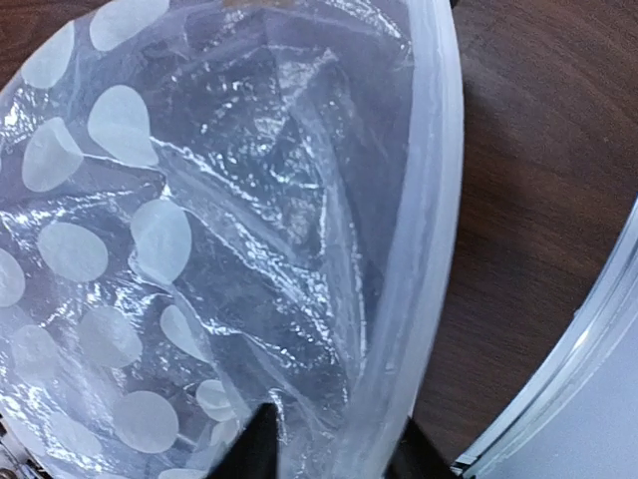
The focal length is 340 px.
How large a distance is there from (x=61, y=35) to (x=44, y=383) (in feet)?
0.60

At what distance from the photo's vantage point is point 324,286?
11.6 cm

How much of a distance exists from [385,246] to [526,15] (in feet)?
0.31

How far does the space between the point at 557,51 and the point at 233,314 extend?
149mm

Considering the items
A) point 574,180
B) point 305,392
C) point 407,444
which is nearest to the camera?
point 407,444

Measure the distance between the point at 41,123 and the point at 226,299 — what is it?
0.13 meters

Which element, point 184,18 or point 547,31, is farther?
point 184,18

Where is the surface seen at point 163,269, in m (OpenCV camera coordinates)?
(-0.063, 0.013, 0.123)

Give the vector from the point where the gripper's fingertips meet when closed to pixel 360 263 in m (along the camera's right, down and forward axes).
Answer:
(0.011, -0.045, 0.023)

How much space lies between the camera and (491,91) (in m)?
0.10

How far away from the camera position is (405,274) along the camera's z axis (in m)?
0.12

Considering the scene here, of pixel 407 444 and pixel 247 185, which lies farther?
pixel 247 185

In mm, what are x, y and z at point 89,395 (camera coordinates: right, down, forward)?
(-118, 79, 128)

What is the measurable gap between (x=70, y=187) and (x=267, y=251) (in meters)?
0.10

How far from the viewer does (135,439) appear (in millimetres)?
132

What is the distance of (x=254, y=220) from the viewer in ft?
0.37

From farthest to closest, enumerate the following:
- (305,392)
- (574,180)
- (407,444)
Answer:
1. (305,392)
2. (574,180)
3. (407,444)

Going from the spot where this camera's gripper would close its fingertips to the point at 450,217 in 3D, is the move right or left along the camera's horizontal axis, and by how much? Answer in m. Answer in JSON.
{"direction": "right", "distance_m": 0.042}

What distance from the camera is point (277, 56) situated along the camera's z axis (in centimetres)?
10.5

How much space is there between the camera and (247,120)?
110mm

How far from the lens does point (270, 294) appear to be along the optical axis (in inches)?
4.60

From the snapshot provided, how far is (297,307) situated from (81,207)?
0.10 metres

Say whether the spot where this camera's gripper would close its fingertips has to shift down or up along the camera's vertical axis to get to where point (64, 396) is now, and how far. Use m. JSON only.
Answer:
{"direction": "down", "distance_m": 0.027}

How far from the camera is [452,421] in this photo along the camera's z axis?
0.485ft

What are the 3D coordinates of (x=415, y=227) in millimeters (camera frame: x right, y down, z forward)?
(31, -4, 112)

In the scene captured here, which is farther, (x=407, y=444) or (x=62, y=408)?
(x=62, y=408)

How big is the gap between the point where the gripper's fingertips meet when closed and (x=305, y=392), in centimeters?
2.9
